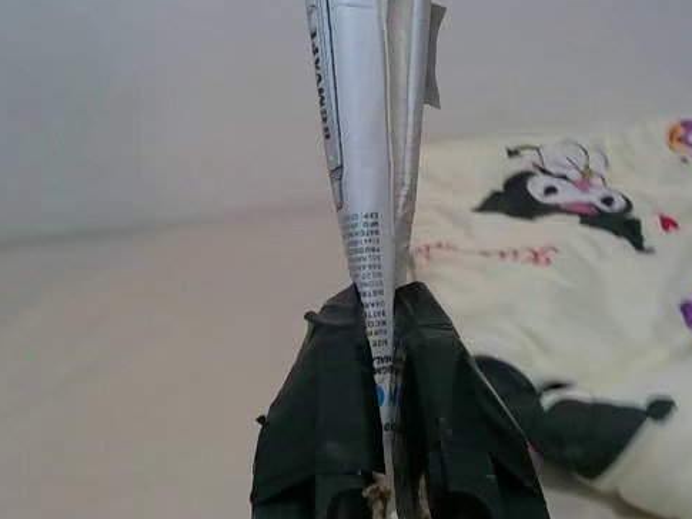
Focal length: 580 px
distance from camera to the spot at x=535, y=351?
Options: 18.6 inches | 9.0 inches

18.6 inches

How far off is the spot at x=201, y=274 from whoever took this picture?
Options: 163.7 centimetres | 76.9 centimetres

76.9 centimetres

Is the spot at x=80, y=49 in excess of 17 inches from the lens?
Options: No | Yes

Yes

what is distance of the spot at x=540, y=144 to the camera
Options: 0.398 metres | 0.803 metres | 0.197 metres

0.803 metres

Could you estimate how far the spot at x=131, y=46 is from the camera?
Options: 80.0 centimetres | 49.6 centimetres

80.0 centimetres

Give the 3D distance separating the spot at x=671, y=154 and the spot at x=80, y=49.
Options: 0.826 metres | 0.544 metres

0.826 metres

